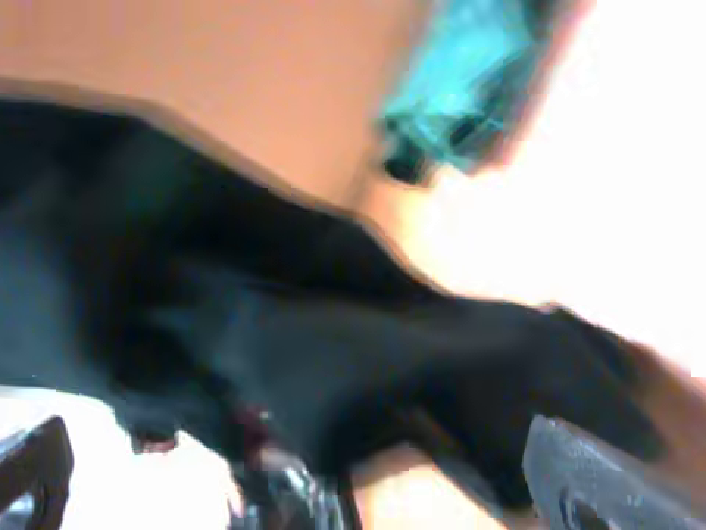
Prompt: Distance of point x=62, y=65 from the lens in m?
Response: Roughly 0.75 m

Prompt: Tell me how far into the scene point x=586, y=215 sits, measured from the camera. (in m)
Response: Roughly 0.36 m

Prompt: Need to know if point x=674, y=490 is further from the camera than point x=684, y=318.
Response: No

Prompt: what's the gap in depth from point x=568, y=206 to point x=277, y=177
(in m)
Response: Roughly 0.53 m

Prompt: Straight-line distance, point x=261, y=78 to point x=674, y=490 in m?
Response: Roughly 0.88 m

